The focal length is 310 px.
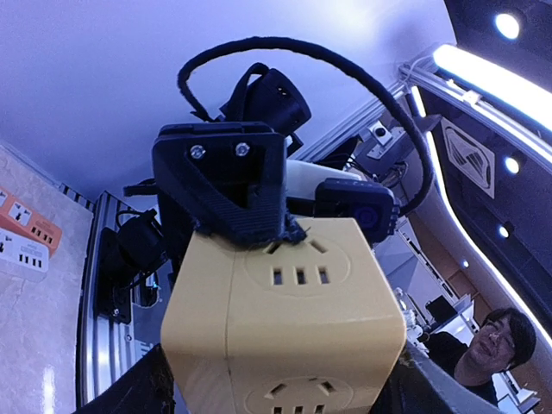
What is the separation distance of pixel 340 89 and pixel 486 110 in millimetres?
329

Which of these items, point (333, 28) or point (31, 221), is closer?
point (31, 221)

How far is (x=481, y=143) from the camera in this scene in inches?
119.21

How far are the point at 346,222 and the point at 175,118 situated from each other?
551mm

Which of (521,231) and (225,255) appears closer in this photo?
(225,255)

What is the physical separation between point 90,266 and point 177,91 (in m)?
0.360

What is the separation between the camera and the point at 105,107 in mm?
500

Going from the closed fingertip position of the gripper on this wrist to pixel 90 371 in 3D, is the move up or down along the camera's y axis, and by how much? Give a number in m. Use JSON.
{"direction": "down", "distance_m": 0.175}

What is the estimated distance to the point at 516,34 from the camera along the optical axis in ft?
4.442

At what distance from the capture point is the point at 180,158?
122mm

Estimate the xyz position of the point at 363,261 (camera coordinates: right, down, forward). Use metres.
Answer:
(0.025, 0.016, 0.086)

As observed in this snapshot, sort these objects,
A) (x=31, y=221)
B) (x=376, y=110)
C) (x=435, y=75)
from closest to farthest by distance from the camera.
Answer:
(x=31, y=221) < (x=435, y=75) < (x=376, y=110)

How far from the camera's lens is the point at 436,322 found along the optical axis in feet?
8.939

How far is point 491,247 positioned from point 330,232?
194.84 inches

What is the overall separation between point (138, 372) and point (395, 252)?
408.7 cm

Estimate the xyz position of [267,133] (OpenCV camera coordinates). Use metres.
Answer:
(-0.004, -0.035, 0.143)

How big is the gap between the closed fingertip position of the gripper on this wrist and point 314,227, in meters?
0.046

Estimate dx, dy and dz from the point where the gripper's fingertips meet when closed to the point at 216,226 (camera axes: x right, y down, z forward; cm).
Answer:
(-2.0, -4.5, 0.2)

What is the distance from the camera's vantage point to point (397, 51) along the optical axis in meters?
0.629

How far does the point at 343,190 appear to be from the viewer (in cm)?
17.6

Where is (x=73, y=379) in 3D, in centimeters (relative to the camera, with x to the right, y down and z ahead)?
(-26.6, 22.5, 29.2)

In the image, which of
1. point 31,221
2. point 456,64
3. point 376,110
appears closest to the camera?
point 31,221

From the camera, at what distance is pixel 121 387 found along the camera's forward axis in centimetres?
6.6

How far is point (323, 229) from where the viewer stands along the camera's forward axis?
0.335ft

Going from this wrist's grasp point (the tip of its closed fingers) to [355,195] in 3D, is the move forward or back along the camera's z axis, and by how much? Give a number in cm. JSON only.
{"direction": "forward", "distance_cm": 8.2}

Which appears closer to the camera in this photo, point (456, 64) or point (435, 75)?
point (456, 64)

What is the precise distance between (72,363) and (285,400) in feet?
1.294
